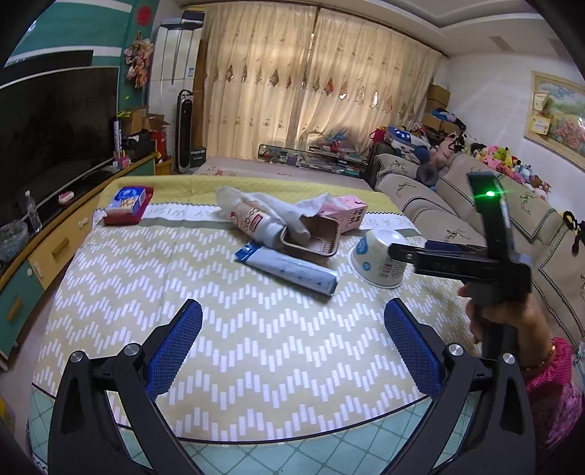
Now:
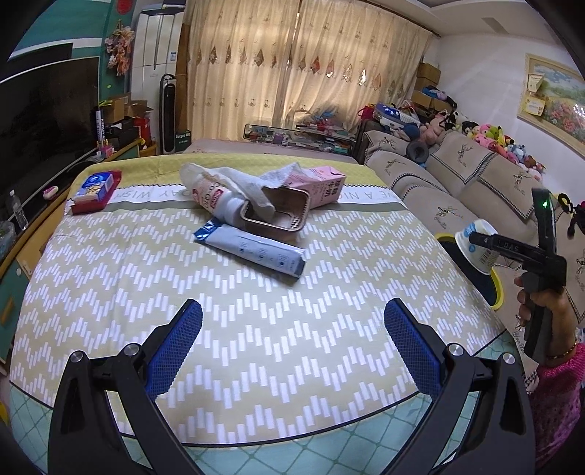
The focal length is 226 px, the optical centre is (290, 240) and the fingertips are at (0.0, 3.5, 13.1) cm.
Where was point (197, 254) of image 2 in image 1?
[239, 273]
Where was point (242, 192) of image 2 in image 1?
[281, 218]
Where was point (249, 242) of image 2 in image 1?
[288, 264]
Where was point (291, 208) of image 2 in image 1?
[322, 234]
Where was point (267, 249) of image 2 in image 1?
[306, 271]
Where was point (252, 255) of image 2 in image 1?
[291, 276]
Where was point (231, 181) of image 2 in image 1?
[270, 207]
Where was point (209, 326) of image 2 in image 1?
[256, 337]
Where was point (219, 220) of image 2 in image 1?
[257, 242]
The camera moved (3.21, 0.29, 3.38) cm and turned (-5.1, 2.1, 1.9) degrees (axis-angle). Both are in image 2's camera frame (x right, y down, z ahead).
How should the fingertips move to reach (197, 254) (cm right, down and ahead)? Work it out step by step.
Match in image 1: (239, 273)
Lens distortion: too large to triangulate
Depth ≈ 23.6 cm
Right of the camera ≈ -10.4 cm
Down from the camera ≈ 1.5 cm
Offset = (right, down, depth) − fingertips = (-10.4, 1.5, 23.6) − (0.0, 3.5, 13.1) = (-10.4, -2.0, 10.5) cm
Would closing now pinch that exact spot? no
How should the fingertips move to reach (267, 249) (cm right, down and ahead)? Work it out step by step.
Match in image 1: (306, 271)
Lens distortion: small
Without the rotation = (306, 271) rotated by (5.1, -2.1, -1.9) degrees = (298, 250)
Disparity in x = 298 − 267 = 31 px
Pixels from centre = 298 − 290 = 8 px
Depth = (focal length × move right − pixels from centre × move ahead) / disparity = (226 × 3.21 − 8 × 3.38) / 31 = (725.46 − 27.04) / 31 = 698.42 / 31 = 22.5 cm
Right of the camera = (x − centre x) × depth / focal length = (267 − 290) × 22.5 / 226 = -2.3 cm
Down from the camera = (y − centre y) × depth / focal length = (249 − 240) × 22.5 / 226 = 0.9 cm
Offset = (right, down, depth) − fingertips = (-2.3, 0.9, 22.5) − (0.0, 3.5, 13.1) = (-2.3, -2.6, 9.4) cm
Would closing now pinch that exact spot? no
